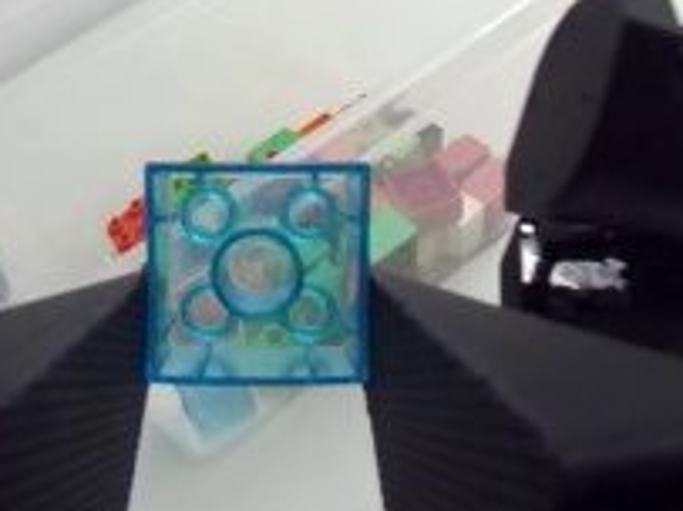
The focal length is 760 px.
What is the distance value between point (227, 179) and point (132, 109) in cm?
31.5

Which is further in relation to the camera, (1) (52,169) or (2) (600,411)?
(1) (52,169)

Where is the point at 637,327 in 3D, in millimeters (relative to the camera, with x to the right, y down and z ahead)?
(92, 26, 227)

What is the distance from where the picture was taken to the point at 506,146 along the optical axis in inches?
14.48

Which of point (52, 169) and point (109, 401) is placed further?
point (52, 169)

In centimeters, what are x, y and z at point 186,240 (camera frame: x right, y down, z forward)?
(-2.1, -0.2, 10.1)

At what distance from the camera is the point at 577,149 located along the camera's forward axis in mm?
179

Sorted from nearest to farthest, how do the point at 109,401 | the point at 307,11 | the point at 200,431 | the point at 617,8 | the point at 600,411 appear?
the point at 600,411, the point at 109,401, the point at 617,8, the point at 200,431, the point at 307,11

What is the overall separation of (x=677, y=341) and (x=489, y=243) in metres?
0.21

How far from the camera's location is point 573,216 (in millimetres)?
192

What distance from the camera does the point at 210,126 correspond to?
0.43 m

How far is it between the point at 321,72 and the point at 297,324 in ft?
1.24

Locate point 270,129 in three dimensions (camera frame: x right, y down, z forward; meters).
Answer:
(-0.043, -0.077, 0.463)

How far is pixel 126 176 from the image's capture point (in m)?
0.41

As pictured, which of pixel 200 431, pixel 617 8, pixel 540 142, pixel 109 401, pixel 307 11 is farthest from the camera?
pixel 307 11

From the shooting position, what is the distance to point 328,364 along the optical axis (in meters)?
0.11

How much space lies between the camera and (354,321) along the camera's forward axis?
106mm

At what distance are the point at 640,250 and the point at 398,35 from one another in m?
0.26

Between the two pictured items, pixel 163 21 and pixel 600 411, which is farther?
pixel 163 21

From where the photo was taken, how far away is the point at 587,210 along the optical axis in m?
0.19

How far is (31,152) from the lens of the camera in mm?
364

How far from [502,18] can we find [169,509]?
270mm

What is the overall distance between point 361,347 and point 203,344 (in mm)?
22
